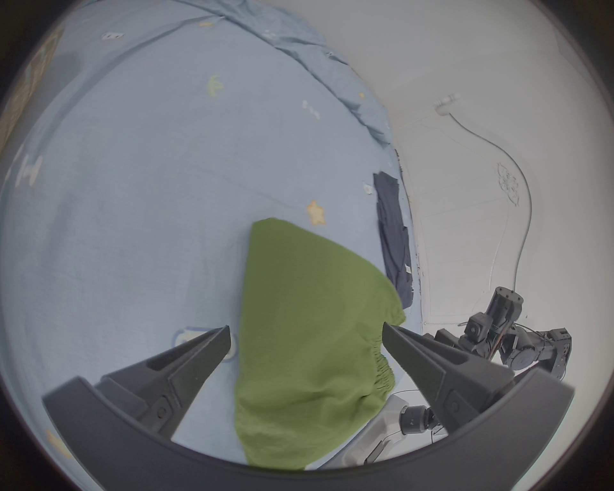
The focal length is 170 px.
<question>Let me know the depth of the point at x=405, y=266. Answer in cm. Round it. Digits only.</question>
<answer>48</answer>
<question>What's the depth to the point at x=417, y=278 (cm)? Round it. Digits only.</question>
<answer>67</answer>
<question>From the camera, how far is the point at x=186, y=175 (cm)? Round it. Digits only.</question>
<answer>12</answer>
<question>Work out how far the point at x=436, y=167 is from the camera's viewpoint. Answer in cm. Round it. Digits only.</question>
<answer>71</answer>
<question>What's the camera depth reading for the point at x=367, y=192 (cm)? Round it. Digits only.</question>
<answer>39</answer>
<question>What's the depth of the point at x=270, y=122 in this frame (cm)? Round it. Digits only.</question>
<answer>20</answer>
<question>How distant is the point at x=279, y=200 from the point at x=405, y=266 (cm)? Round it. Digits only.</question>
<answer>47</answer>
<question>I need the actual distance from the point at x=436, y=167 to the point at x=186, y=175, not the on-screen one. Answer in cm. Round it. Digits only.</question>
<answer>108</answer>
